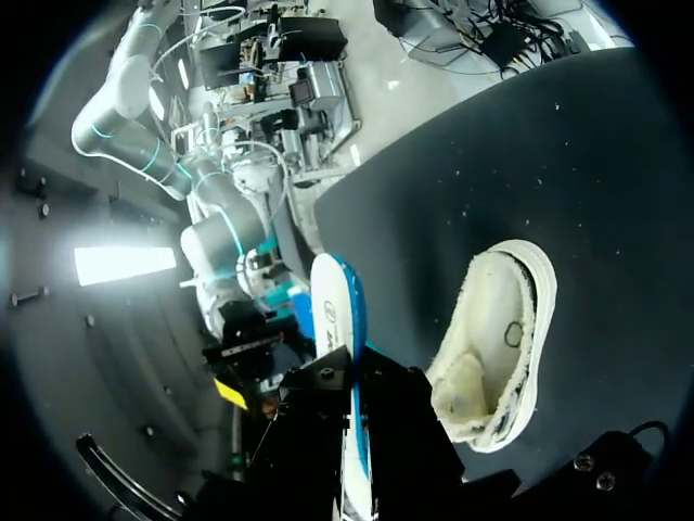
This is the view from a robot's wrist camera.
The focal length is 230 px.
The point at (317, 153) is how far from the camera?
2470 millimetres
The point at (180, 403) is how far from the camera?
2319 millimetres
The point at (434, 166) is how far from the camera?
225 millimetres
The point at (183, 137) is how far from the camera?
3071 millimetres
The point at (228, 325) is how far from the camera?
269 millimetres
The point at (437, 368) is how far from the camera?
177 millimetres
